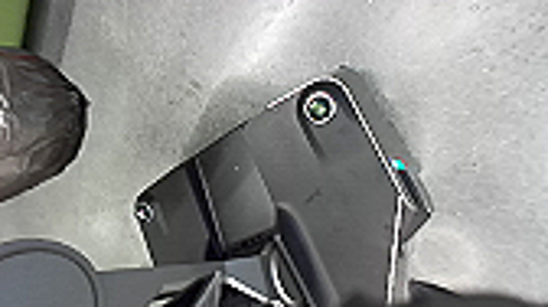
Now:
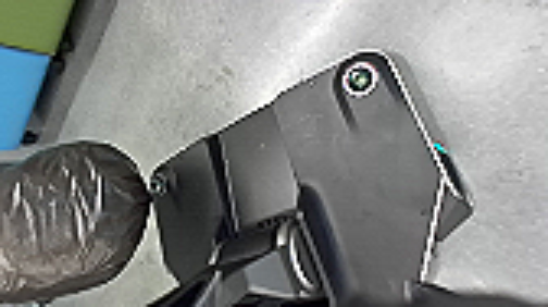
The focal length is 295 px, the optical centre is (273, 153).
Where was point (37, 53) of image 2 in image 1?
out of view
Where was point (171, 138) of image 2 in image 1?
[149, 154]
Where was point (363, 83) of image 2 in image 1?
[323, 112]
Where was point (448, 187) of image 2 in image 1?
[406, 206]
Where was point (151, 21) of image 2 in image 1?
[111, 37]
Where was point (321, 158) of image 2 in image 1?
[292, 182]
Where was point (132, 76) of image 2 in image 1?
[100, 95]
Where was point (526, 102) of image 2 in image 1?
[475, 101]
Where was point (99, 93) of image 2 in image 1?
hidden
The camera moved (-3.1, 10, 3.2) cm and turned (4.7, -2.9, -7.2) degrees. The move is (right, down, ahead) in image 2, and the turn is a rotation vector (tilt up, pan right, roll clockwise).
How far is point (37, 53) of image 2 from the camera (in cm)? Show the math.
Same point in image 1: out of view, so can't triangulate
Depth ≈ 125.7 cm
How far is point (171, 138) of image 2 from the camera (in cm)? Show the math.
Same point in image 1: (149, 154)
Lens distortion: small
Corrected for the turn = (149, 154) rotated by (-4.7, 2.9, 7.2) degrees = (165, 164)
Disparity in y = 164 - 138 = 26 px
Pixels from centre = 164 - 153 = 11 px
Depth = (focal length · move down - pixels from centre · move ahead) / disparity = (295 · 10 - 11 · 3.2) / 26 = (2950 - 35.2) / 26 = 2914.8 / 26 = 112.1 cm
